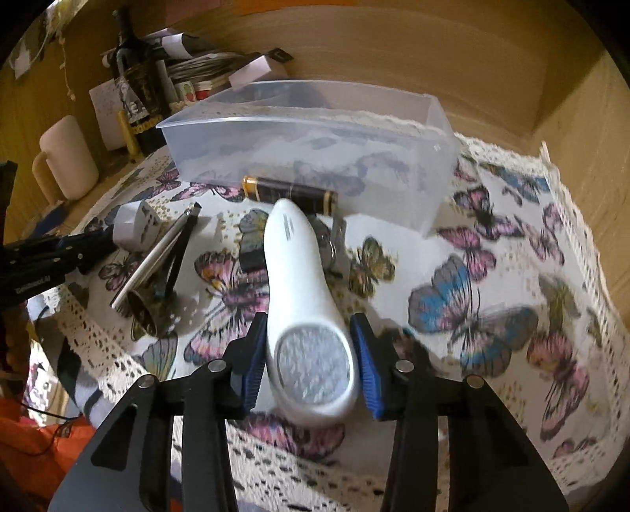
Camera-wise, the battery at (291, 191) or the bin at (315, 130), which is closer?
the bin

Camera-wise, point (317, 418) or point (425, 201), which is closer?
point (317, 418)

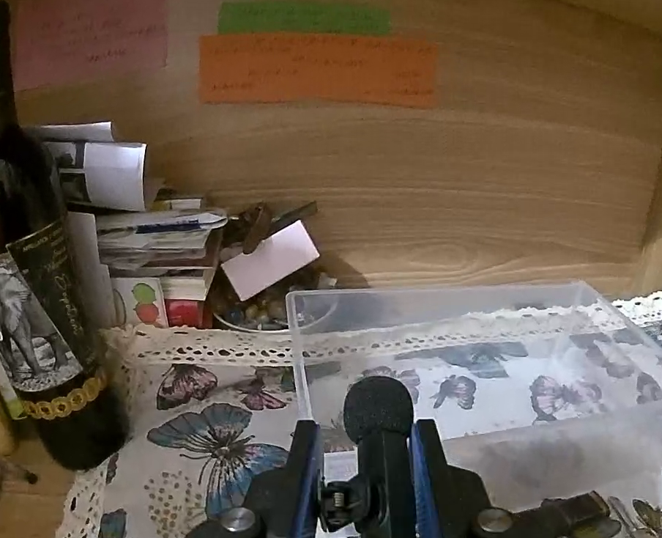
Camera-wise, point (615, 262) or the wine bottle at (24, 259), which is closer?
the wine bottle at (24, 259)

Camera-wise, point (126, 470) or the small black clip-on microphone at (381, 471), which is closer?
the small black clip-on microphone at (381, 471)

